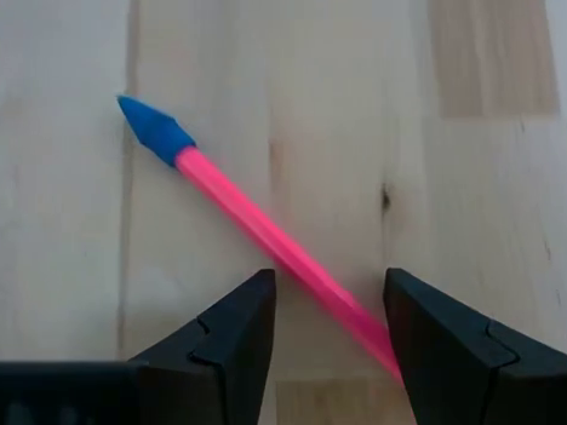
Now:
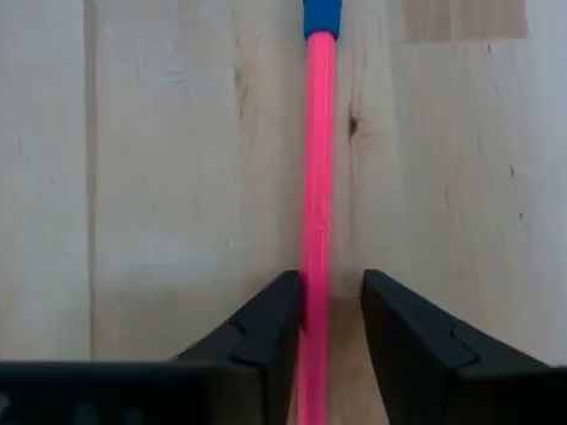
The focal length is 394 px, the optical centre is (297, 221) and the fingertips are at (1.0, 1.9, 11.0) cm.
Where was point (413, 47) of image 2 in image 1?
[445, 123]
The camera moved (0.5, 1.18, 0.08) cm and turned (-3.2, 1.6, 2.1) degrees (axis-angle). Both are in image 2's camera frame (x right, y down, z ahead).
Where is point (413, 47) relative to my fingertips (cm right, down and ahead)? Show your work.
Match in image 1: (445, 123)
Lens distortion: small
Corrected for the turn = (445, 123) rotated by (3.2, -1.6, -2.1) degrees = (431, 95)
Shift in y = 95 - 47 = 48 px
Pixels from centre = 95 - 221 = -126 px
Depth = (focal length * move down - pixels from centre * move ahead) / shift = (394 * 1.18 - (-126) * 0.08) / 48 = (464.92 - (-10.08)) / 48 = 475 / 48 = 9.9 cm
Right of the camera = (x - centre x) * depth / focal length = (413 - 297) * 9.9 / 394 = 2.9 cm
Down from the camera = (y - centre y) * depth / focal length = (47 - 221) * 9.9 / 394 = -4.4 cm
From the fingertips = (right, down, depth) - fingertips = (2.9, -4.4, 9.9) - (1.0, 1.9, 11.0) = (1.9, -6.3, -1.1) cm
Would the fingertips close on that exact spot? no
